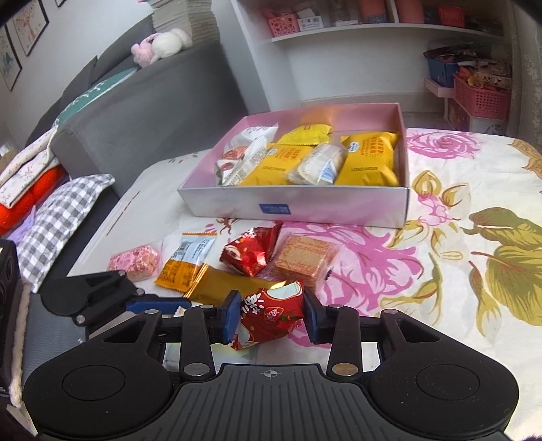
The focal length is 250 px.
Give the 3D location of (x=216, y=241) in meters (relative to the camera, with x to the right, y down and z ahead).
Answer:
(-0.060, 0.008, 0.274)

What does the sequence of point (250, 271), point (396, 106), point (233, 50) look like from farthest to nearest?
point (233, 50) → point (396, 106) → point (250, 271)

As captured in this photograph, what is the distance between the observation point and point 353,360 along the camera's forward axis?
6.0 cm

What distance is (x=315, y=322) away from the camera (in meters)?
0.095

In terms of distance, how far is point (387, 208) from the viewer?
0.199 meters

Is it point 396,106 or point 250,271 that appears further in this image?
point 396,106

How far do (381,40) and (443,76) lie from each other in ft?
1.024

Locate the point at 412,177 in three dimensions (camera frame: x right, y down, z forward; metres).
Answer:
(0.159, -0.064, 0.248)

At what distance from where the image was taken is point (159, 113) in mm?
632

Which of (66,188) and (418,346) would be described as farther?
(66,188)

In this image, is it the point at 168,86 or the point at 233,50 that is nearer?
the point at 168,86

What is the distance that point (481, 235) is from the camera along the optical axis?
0.173m

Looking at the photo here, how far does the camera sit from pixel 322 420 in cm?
4.0

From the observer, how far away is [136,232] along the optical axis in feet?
1.128

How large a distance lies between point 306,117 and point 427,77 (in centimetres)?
96.2

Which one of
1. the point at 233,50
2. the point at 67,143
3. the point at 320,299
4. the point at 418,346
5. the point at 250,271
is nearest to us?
the point at 418,346

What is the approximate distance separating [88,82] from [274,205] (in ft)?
4.623

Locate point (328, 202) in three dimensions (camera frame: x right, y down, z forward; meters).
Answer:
(0.050, -0.028, 0.218)

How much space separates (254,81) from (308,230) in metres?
1.071

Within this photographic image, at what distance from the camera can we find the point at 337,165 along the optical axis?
24.8 cm

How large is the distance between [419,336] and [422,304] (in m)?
0.111

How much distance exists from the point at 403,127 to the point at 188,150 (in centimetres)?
69.8

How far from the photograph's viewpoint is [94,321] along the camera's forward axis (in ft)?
0.482
